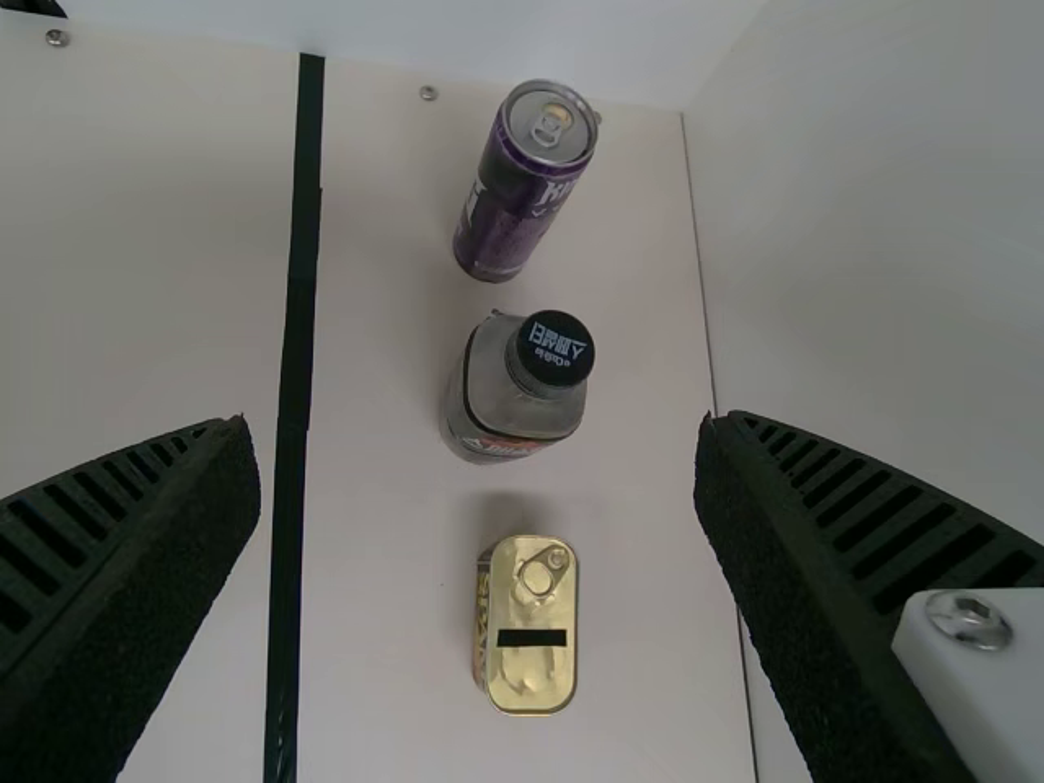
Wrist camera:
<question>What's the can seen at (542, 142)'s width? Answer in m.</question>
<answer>0.054 m</answer>
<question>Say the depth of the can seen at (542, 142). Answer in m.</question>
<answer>0.343 m</answer>
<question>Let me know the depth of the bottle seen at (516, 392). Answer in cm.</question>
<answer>31.3 cm</answer>
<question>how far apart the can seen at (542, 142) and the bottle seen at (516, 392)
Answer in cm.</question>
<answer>13.8 cm</answer>
